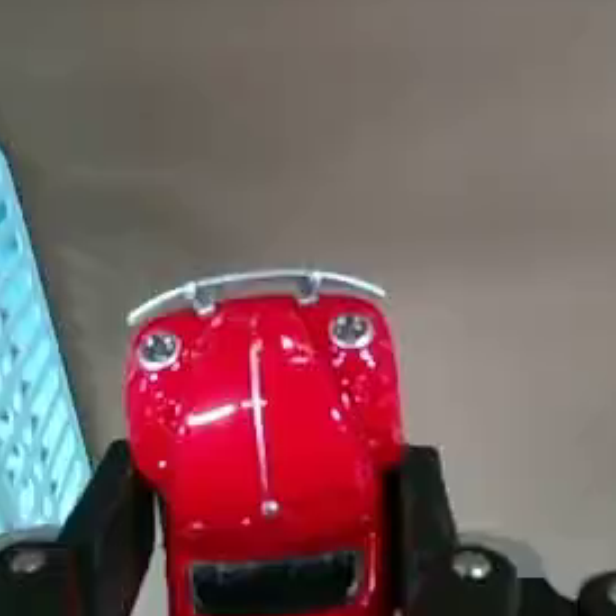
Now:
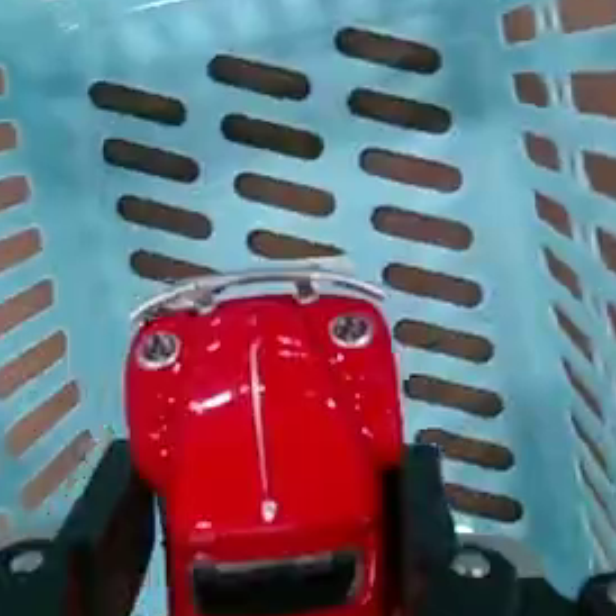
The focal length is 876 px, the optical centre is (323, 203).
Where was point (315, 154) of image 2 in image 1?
out of view
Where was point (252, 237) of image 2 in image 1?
out of view
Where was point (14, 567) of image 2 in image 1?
on the gripper
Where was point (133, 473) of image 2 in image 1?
on the gripper
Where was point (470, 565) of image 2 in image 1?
on the gripper
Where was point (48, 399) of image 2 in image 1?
out of view
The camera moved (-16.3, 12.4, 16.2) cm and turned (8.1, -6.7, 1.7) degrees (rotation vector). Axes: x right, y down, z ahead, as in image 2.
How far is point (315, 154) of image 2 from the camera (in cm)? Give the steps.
Match in image 1: out of view, so can't triangulate
Depth ≈ 31.9 cm
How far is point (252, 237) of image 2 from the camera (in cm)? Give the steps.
Match in image 1: out of view, so can't triangulate
Depth ≈ 32.7 cm
